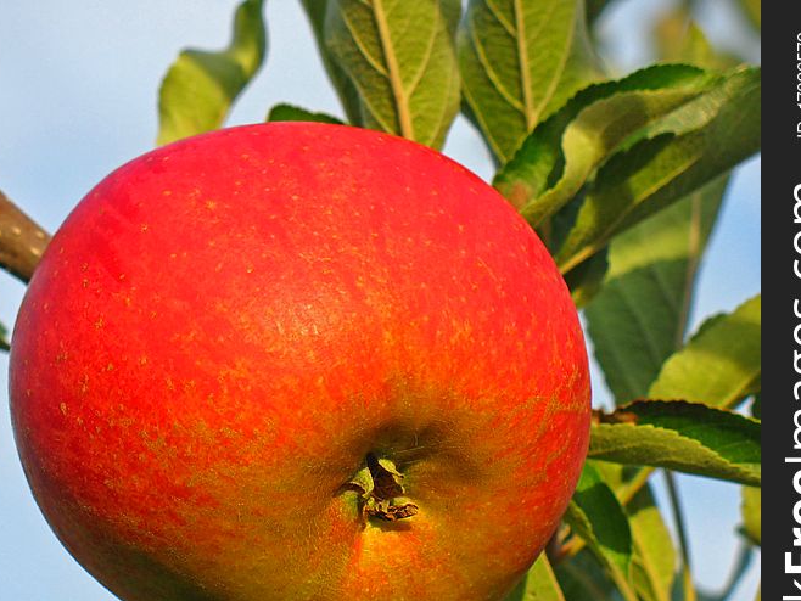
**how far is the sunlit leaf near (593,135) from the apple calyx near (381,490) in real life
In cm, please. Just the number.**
6.9

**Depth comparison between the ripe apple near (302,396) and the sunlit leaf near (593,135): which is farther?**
sunlit leaf

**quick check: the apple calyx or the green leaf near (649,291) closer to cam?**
apple calyx

